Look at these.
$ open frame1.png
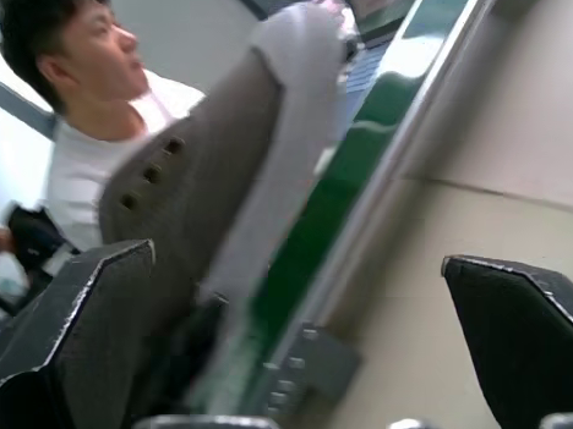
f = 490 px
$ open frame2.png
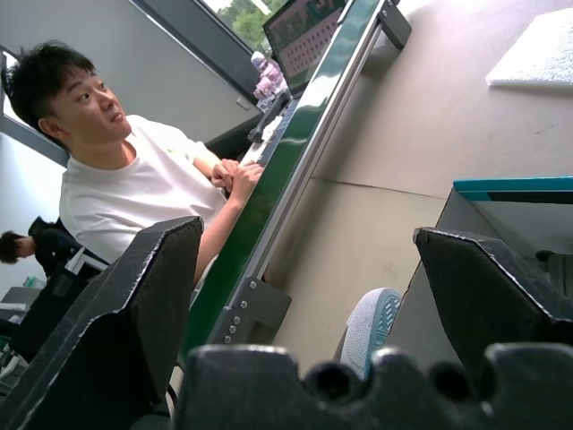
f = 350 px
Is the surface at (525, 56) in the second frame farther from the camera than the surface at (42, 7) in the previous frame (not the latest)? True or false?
False.
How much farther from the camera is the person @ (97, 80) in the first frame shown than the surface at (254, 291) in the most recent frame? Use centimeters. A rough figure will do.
48 centimeters.
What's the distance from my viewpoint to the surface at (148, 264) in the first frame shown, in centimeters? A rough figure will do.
Approx. 10 centimeters.
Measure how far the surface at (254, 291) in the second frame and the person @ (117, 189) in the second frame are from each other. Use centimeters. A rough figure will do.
Approx. 63 centimeters.
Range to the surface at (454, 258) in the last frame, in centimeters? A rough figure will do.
Approx. 8 centimeters.
